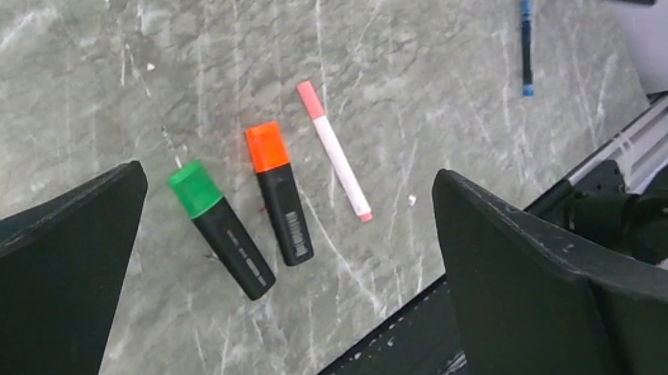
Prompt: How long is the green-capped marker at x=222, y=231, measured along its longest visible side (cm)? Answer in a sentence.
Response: Physically, the green-capped marker at x=222, y=231 is about 10.5 cm in length.

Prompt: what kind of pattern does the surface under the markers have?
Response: it's grey and mottled with paler streaks, a bit like marble.

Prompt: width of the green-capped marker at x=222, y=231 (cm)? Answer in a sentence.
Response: Edge to edge, the green-capped marker at x=222, y=231 spans 2.5 cm.

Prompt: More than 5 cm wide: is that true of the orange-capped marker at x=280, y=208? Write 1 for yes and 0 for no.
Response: 0

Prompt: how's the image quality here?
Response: a bit soft and low-res

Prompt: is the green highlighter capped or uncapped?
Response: it's capped.

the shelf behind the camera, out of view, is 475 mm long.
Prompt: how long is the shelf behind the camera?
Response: 475 mm

